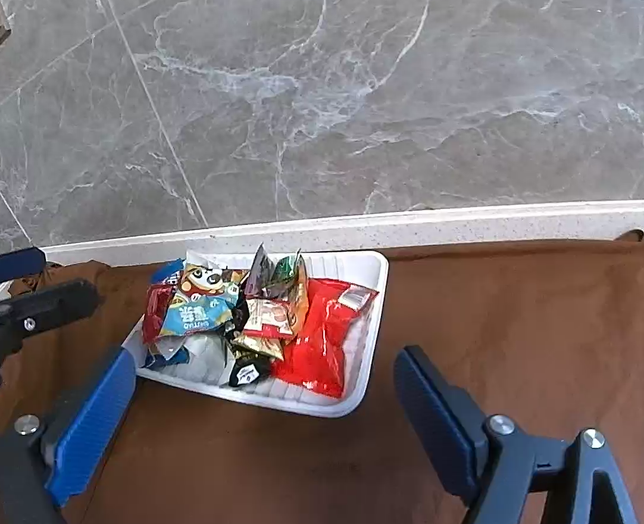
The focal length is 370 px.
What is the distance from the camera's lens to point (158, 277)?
1.430 feet

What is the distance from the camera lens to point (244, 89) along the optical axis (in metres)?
0.346

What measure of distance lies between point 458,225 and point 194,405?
0.343 metres

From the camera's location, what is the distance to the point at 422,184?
1.271 ft

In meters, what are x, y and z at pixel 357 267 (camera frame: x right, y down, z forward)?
(0.041, 0.006, 0.422)

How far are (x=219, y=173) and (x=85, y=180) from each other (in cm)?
23.9

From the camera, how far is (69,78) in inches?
13.74

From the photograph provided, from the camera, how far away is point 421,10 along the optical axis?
266 millimetres

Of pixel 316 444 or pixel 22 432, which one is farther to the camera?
pixel 316 444

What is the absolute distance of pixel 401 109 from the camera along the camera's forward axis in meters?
0.337

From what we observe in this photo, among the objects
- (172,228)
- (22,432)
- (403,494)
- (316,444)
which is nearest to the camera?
(22,432)

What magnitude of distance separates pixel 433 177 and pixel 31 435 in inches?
15.59

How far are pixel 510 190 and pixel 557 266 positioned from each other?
105 millimetres

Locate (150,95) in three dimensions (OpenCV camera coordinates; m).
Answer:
(-0.194, -0.196, 0.360)

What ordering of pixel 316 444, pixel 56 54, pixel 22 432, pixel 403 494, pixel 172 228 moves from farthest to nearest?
pixel 172 228 → pixel 56 54 → pixel 316 444 → pixel 403 494 → pixel 22 432

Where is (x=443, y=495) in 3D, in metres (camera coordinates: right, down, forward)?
(0.099, 0.173, 0.223)

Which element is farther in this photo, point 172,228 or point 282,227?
point 172,228

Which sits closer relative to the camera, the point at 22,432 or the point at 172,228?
the point at 22,432

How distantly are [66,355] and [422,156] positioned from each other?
530 millimetres

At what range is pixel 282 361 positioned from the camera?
33.2 cm

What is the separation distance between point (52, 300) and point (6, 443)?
0.294 ft

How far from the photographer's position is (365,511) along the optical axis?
228 millimetres

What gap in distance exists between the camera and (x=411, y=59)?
300mm
